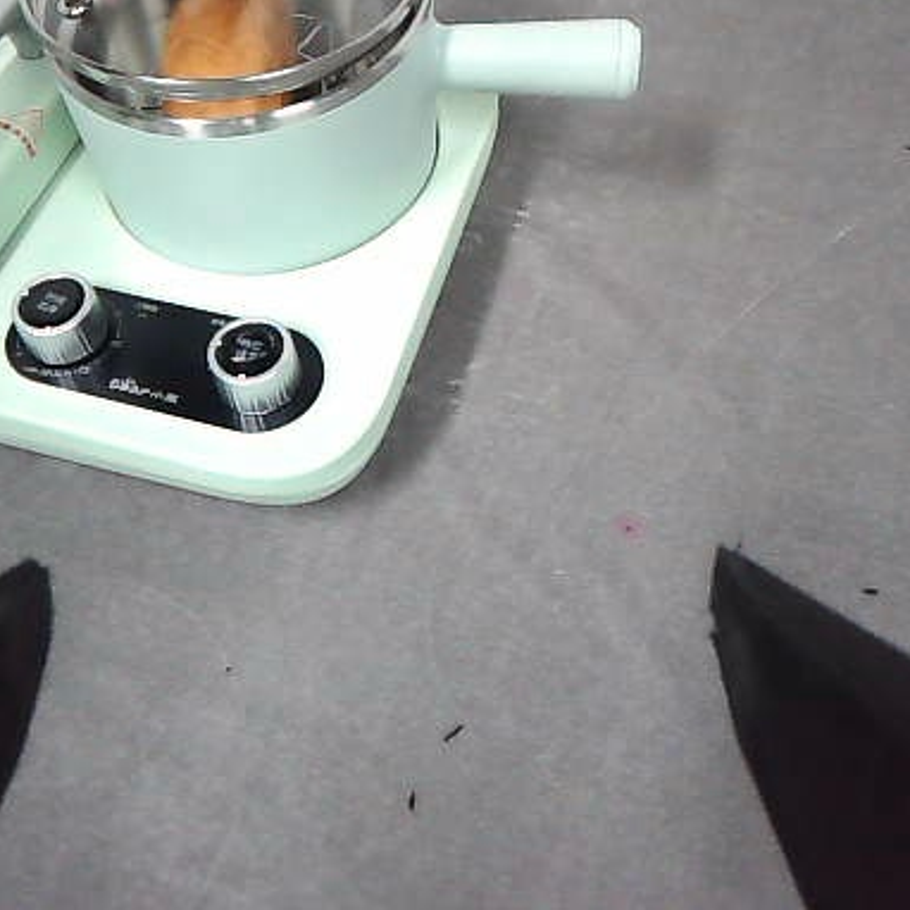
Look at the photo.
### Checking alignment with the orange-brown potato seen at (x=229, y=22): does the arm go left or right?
Left

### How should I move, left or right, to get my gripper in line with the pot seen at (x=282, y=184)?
Left

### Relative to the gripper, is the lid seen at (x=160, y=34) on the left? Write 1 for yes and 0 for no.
1

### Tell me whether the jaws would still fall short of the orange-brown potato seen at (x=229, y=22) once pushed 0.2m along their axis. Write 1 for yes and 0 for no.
1

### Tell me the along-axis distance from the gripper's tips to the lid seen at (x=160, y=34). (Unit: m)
Approximately 0.343m

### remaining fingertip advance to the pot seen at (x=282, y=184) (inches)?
Approximately 11.8in

